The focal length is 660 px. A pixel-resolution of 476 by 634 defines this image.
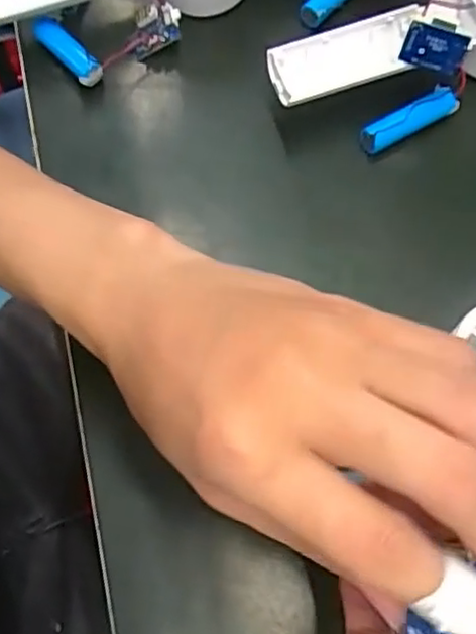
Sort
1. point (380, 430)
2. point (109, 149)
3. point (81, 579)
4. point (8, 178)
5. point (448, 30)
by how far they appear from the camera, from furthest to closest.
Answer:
point (81, 579)
point (109, 149)
point (448, 30)
point (8, 178)
point (380, 430)

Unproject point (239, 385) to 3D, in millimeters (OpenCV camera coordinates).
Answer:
(0, 17, 165)

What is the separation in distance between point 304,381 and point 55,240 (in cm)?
12.2

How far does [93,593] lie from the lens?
1.461ft

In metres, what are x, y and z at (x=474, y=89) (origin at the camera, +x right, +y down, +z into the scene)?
(0.126, -0.124, 0.376)

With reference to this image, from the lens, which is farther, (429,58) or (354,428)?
(429,58)

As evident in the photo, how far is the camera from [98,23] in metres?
0.403

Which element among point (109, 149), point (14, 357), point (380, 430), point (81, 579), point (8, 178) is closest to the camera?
point (380, 430)

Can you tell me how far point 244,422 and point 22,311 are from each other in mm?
415

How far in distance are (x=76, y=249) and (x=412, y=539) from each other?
145 millimetres

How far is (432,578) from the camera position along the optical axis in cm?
16.3

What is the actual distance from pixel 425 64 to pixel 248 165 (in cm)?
10.6

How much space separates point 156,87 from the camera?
0.385 metres

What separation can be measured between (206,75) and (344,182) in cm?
10.2

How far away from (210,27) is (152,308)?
250mm

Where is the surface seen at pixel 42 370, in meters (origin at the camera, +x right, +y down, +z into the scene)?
(-0.157, 0.043, 0.510)

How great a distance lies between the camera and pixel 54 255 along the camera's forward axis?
0.236 metres

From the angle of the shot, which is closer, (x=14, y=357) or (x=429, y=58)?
(x=429, y=58)

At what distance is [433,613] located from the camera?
0.540 feet

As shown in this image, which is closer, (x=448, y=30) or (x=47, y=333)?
(x=448, y=30)

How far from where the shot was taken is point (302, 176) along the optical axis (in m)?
0.387

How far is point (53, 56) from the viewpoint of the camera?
0.378 metres

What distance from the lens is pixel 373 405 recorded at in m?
0.161
